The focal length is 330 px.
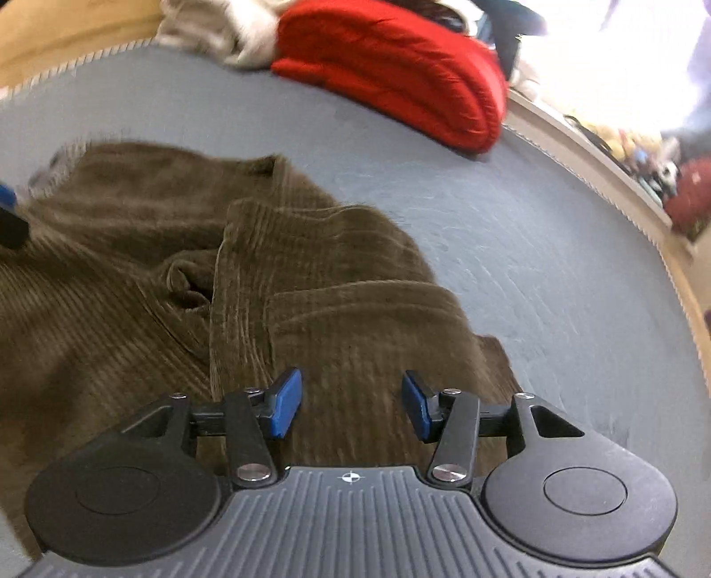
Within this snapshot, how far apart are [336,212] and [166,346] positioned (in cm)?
16.8

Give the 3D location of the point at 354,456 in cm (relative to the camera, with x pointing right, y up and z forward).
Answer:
(0.1, -8.2, 15.7)

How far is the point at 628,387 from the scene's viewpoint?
1.119ft

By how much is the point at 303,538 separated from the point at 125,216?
1.093 ft

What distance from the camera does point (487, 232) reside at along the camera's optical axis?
459 millimetres

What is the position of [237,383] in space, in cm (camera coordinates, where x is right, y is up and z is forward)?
(-7.3, -5.4, 19.7)

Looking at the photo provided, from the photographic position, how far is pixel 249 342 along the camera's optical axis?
0.696 ft

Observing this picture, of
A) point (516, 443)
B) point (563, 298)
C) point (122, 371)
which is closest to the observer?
point (516, 443)

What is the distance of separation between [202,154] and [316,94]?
42.1 centimetres

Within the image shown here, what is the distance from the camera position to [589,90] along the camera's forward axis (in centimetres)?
88.4

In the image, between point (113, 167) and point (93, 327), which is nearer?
point (93, 327)

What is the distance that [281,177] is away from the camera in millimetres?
316

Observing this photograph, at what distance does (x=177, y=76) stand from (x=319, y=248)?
0.741 m

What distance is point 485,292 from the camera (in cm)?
36.9

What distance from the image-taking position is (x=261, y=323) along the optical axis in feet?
0.710

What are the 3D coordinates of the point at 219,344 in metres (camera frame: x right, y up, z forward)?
(-0.088, -0.030, 0.204)

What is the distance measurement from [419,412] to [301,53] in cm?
86.1

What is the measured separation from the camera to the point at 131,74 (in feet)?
1.858

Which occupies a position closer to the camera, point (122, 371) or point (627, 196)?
point (122, 371)

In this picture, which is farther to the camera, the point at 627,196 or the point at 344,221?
the point at 627,196

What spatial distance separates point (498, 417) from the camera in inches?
3.33

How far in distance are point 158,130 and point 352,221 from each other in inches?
16.30

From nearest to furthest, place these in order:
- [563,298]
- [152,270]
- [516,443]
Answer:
[516,443]
[152,270]
[563,298]
